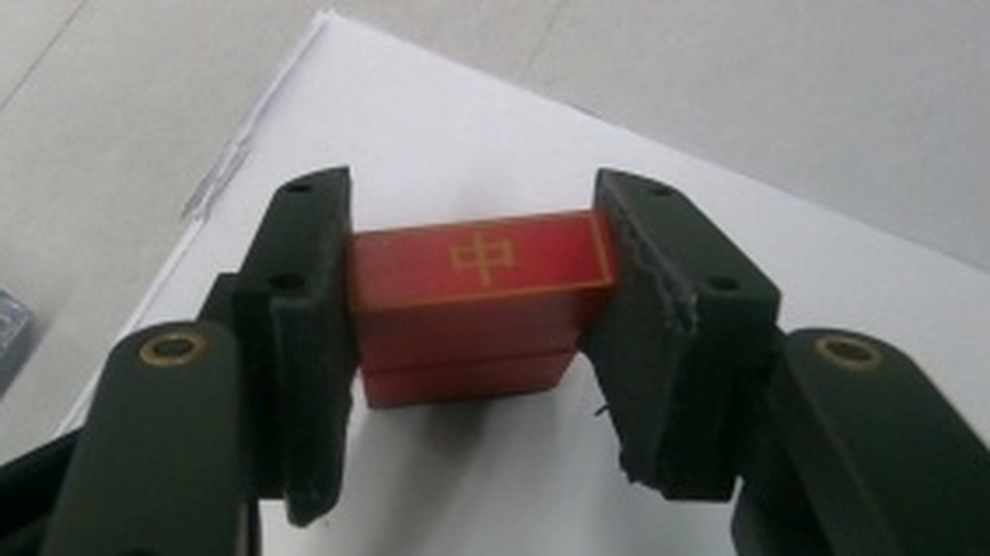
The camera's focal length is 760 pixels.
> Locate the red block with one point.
(474, 305)
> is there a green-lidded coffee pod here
no
